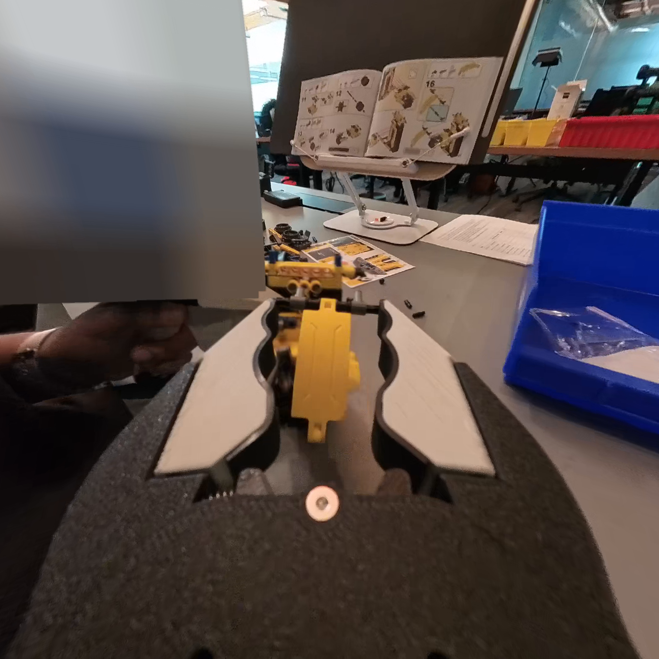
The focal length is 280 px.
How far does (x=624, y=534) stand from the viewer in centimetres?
16.9

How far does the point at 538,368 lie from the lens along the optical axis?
0.221 meters

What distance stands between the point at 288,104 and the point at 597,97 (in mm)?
3051

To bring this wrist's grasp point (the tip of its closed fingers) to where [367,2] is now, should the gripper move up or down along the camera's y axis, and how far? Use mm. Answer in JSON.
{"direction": "up", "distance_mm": 514}

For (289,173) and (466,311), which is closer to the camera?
(466,311)

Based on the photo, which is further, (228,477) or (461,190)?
(461,190)

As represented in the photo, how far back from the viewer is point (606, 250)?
0.371 meters

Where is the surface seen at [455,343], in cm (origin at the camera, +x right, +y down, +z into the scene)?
(14.2, 1.6, 31.2)

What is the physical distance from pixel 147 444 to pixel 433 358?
8.6 cm

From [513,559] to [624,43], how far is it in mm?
7522

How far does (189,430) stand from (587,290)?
0.508m

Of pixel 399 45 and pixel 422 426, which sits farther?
pixel 399 45

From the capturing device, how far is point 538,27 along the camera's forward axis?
462.0 cm

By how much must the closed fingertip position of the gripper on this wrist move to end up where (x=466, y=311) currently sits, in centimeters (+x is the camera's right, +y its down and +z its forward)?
(17.8, -0.9, 20.7)

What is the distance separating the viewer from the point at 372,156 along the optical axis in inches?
18.59

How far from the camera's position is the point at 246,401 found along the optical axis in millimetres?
78

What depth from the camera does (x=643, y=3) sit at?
159.81 inches

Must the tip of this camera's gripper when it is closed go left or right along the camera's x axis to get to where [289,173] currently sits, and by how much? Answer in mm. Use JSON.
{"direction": "left", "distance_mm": 430}

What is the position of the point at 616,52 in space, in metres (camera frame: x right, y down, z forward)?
(4.435, -4.286, 4.276)

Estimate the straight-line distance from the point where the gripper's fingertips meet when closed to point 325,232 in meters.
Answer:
0.505

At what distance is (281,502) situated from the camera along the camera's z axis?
0.052 m

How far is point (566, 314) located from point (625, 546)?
0.226 m

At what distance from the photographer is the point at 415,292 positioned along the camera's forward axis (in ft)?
1.315

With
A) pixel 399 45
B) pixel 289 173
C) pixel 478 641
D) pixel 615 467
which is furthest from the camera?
pixel 289 173

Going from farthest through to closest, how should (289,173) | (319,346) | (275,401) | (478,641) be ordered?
(289,173)
(275,401)
(319,346)
(478,641)

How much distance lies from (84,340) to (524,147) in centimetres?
189.9

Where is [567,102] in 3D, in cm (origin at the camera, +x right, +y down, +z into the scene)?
(125.5, -119.8, 145.7)
